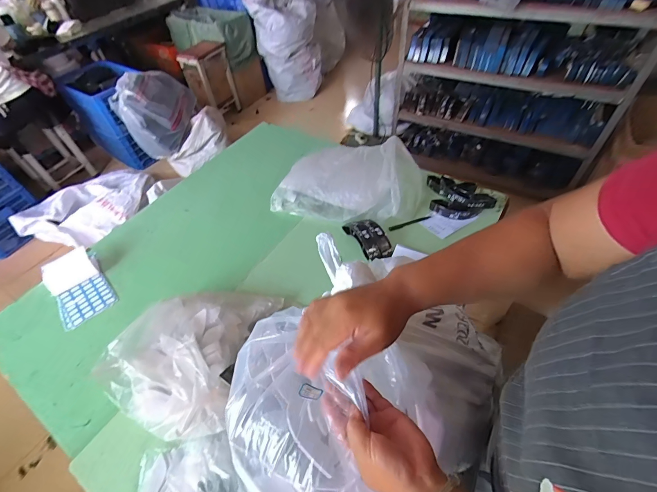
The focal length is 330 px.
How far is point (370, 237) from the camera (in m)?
0.92
